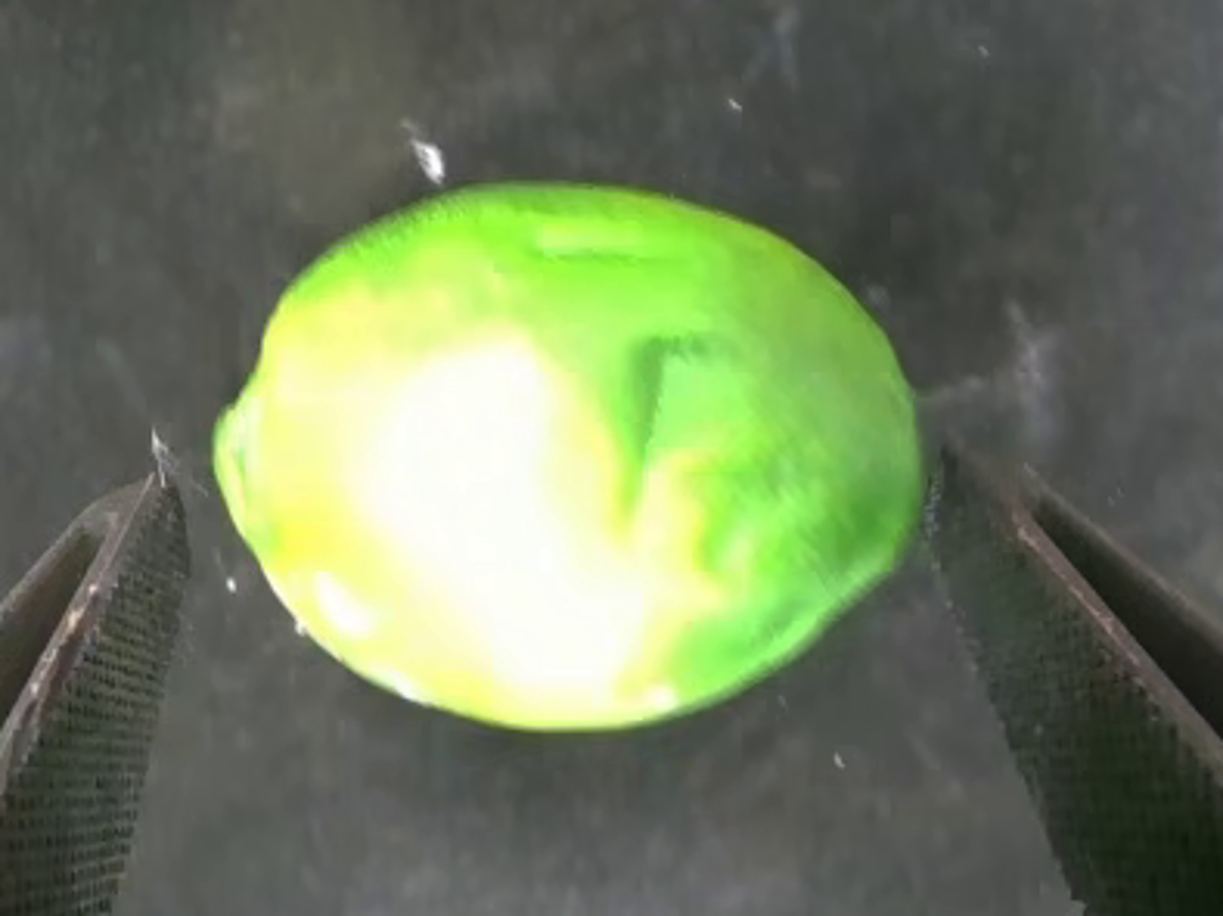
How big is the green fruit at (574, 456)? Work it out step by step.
Real span ≈ 7.7 cm
Edges: (218, 456), (917, 456)
Apparent span = 917 - 218 = 699 px
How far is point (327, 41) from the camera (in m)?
0.129
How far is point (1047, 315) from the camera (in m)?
0.148
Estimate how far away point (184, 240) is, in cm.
13.9
